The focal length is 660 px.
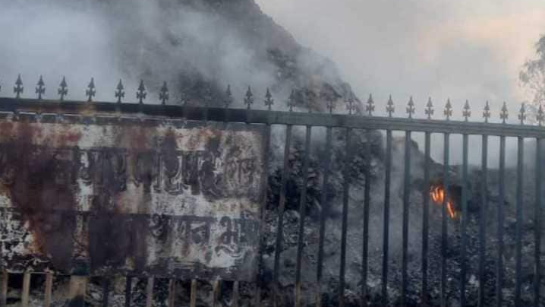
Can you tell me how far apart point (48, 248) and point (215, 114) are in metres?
1.59

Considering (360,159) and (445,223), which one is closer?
(445,223)

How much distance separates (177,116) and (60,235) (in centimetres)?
124

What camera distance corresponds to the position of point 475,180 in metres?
10.0

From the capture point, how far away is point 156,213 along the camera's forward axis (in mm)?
4934

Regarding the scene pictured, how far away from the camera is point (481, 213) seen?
210 inches

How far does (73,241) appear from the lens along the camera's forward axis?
16.1 ft

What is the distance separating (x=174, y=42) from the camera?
38.0 ft

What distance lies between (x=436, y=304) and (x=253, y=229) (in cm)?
370

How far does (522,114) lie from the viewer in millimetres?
5237

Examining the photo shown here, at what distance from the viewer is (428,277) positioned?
26.6 feet

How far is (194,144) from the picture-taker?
4964 millimetres

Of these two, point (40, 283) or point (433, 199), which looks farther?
point (433, 199)

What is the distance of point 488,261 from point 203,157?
515 centimetres

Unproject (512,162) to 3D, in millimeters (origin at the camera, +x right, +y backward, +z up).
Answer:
(4109, -11166, -149)

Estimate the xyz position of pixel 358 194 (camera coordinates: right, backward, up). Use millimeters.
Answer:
(1232, -9376, -580)

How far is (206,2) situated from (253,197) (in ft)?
27.5

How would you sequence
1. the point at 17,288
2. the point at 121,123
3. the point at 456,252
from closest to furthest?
the point at 121,123 < the point at 17,288 < the point at 456,252

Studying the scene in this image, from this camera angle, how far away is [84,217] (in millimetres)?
4912

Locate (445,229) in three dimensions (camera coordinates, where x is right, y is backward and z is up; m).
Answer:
(1.37, -5.19, -0.60)

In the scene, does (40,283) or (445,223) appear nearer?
(445,223)

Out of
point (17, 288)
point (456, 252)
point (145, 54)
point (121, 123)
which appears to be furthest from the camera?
point (145, 54)

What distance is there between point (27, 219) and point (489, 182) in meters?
7.30
